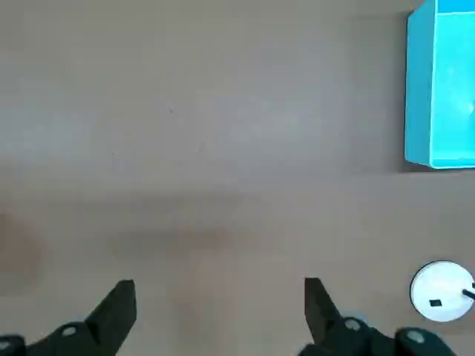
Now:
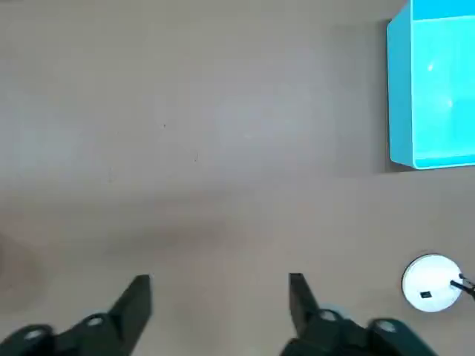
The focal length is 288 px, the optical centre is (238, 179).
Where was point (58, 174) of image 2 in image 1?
[62, 158]
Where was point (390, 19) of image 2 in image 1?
[412, 11]
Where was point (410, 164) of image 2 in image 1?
[427, 163]
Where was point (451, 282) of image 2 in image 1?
[463, 291]
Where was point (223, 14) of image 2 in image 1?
[238, 0]
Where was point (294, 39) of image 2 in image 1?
[310, 29]
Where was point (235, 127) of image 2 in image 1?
[245, 117]
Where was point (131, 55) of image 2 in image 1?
[142, 39]
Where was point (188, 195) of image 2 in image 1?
[192, 186]
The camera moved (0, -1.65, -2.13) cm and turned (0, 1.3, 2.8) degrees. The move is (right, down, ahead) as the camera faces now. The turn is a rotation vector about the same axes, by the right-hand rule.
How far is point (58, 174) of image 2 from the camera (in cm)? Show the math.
Same point in image 1: (62, 158)
Lens distortion: small
Without the rotation = (62, 158) rotated by (0, -1.3, -2.8) degrees = (52, 167)
Shift in y = 167 - 174 = -7 px, too small to triangulate
Depth by eye ≈ 63.6 cm
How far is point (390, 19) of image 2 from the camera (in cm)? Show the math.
Same point in image 1: (412, 11)
Lens distortion: small
Without the rotation = (412, 11) rotated by (0, -1.3, -2.8) degrees = (395, 5)
Shift in y = 5 - 19 = -14 px
Pixels from centre = 5 - 179 = -174 px
Depth = (focal length * move down - pixels from centre * move ahead) / shift = (288 * (-1.65) - (-174) * (-2.13)) / (-14) = (-475.2 - 370.62) / (-14) = -845.82 / (-14) = 60.4 cm
